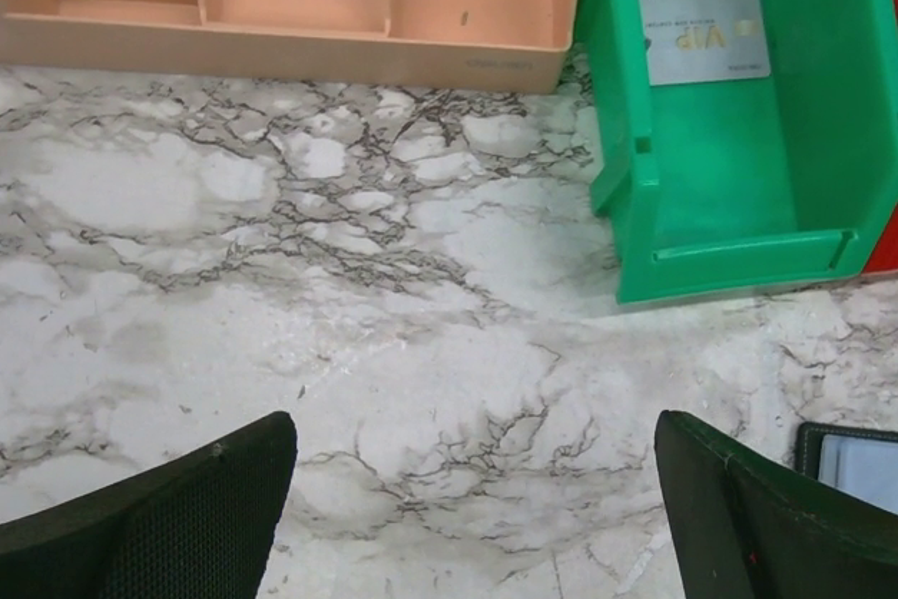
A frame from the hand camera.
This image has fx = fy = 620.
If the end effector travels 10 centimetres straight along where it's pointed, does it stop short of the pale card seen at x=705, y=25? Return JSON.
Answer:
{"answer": true}
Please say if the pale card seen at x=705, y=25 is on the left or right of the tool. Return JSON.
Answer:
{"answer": "right"}
